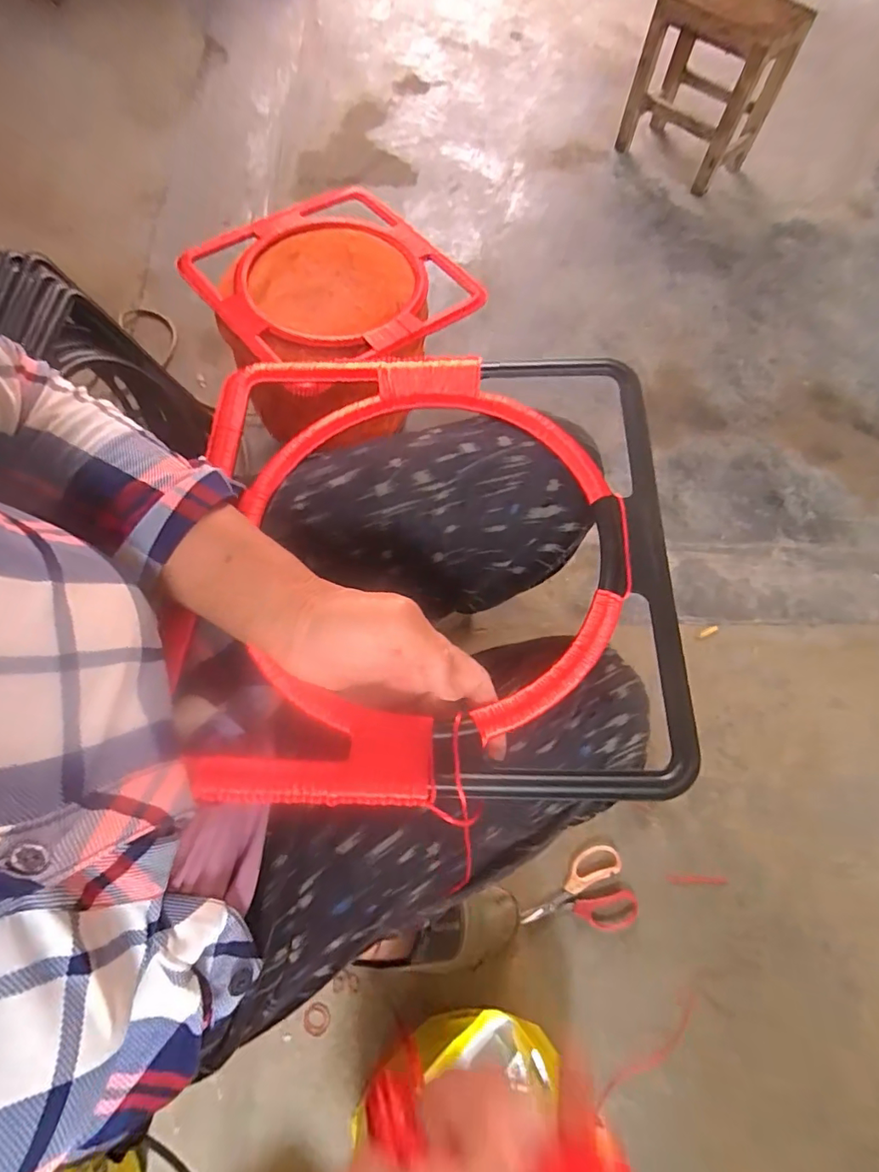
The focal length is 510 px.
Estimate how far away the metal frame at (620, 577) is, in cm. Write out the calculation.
Endpoints: (186, 761), (699, 761)
Real size: about 35.3 cm
Size in pixels = 699 - 186 = 513 px
Distance from the camera = focal length * real size / size in pixels = 510 * 35.3 / 513 = 35.1 cm
